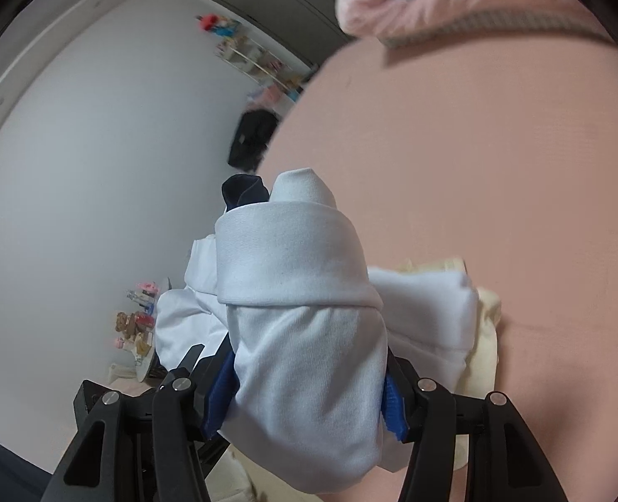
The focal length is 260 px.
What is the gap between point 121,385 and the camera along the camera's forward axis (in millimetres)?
1187

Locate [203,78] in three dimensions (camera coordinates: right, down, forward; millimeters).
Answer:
(-875, -1471, 1654)

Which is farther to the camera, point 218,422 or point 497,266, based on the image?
point 497,266

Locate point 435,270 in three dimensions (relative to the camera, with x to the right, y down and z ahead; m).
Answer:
(0.147, 0.022, 0.272)

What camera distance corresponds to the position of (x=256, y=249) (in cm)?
9.1

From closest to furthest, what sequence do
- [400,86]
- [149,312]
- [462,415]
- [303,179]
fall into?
[462,415], [303,179], [400,86], [149,312]

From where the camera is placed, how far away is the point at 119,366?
1.28 metres

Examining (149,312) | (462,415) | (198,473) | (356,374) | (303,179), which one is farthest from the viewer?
(149,312)

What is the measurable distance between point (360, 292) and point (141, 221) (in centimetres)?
184.4

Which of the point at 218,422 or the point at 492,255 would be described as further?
the point at 492,255

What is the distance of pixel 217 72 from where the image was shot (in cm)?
171.7

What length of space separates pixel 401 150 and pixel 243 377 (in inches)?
17.04

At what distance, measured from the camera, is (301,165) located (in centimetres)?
64.2

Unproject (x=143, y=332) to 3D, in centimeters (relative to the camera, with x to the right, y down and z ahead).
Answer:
(-99.4, 47.6, 124.5)

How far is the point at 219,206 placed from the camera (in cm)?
183.3

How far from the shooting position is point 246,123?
1.81 meters

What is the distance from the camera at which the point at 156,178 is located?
60.44 inches

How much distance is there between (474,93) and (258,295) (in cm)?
49.9

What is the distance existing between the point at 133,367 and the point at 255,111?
7.129ft

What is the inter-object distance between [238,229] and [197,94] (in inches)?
86.33

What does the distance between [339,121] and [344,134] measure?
0.08 m

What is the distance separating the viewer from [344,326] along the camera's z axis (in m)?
0.08

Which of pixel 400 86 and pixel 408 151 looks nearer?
pixel 408 151
